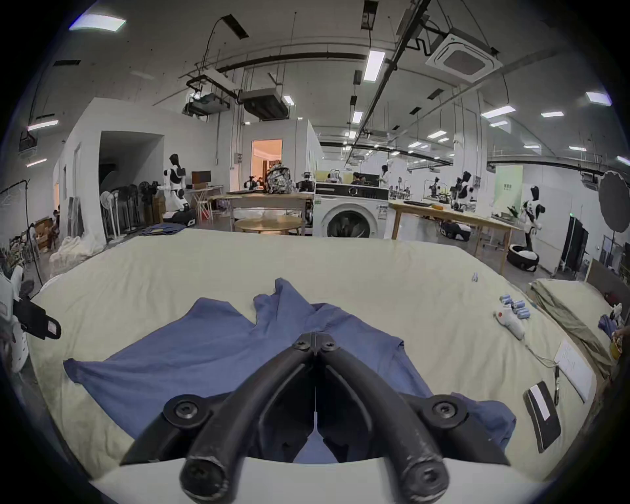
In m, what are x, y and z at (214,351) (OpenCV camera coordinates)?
(-0.186, 0.184, 0.280)

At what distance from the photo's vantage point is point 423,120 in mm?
5853

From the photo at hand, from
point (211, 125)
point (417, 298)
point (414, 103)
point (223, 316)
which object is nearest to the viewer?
point (223, 316)

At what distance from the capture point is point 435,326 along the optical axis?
1.166ft

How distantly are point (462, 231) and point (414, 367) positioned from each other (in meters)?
4.310

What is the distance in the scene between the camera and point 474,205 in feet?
9.999

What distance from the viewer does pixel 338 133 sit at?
718.2 cm

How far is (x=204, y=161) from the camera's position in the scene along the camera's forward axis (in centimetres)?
488.6

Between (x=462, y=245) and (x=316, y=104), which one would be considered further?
(x=316, y=104)

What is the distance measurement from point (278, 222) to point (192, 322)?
1.613m

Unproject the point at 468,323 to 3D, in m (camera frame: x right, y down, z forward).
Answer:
(0.391, 0.182, 0.345)

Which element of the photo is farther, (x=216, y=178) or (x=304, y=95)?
(x=304, y=95)

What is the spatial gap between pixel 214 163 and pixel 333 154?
4925 millimetres

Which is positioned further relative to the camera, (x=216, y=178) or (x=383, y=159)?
(x=383, y=159)

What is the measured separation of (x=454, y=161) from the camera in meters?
4.839

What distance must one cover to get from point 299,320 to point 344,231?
4.148 feet

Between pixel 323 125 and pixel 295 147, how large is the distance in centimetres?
271.7

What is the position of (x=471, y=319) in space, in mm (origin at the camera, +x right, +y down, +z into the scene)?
(414, 178, 357)

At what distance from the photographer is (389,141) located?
6.852 m

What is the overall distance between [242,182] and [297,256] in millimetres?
6487

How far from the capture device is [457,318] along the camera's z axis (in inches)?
14.61

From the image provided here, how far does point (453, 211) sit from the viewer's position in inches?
54.24

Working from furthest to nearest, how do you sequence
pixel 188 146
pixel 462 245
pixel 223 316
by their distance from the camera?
1. pixel 188 146
2. pixel 462 245
3. pixel 223 316
